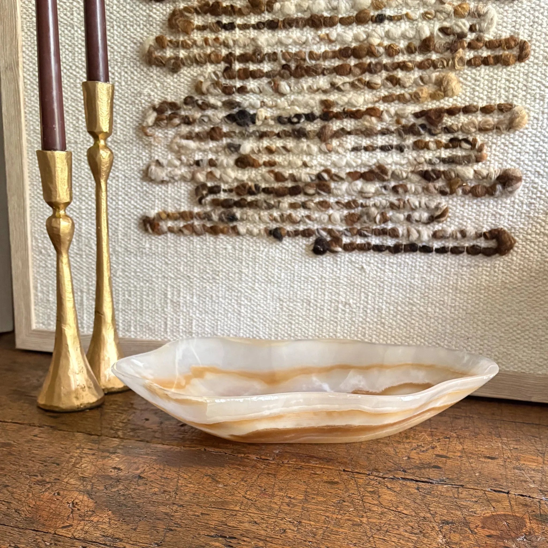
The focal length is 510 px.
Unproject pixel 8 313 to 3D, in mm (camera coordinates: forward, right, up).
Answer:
(722, -377, -56)

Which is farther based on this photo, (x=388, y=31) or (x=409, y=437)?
(x=388, y=31)

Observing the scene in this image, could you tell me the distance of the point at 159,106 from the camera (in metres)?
0.59

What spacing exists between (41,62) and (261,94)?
0.22 meters

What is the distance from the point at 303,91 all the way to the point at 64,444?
417 mm

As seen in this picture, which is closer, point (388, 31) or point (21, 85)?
point (388, 31)

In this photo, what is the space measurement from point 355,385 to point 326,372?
3 cm

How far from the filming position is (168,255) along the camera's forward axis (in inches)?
24.1

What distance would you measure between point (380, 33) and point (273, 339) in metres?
0.34

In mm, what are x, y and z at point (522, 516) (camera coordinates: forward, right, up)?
(324, 159, -155)

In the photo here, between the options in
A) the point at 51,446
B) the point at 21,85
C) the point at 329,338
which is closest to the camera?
the point at 51,446

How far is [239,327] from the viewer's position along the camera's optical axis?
606mm

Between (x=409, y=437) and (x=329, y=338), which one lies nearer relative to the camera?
(x=409, y=437)

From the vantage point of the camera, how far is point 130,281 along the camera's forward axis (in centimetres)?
63

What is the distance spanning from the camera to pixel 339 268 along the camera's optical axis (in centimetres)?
57

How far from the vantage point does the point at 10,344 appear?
2.26 feet

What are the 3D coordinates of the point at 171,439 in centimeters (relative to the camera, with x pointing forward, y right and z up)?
(42, -8, -14)

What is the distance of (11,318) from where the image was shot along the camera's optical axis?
73 cm

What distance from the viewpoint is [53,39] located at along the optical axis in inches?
17.6

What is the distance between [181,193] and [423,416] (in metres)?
0.36

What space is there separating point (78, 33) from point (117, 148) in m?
0.14

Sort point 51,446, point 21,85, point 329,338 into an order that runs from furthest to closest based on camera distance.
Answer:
1. point 21,85
2. point 329,338
3. point 51,446

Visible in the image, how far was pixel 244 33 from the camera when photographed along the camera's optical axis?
56 cm
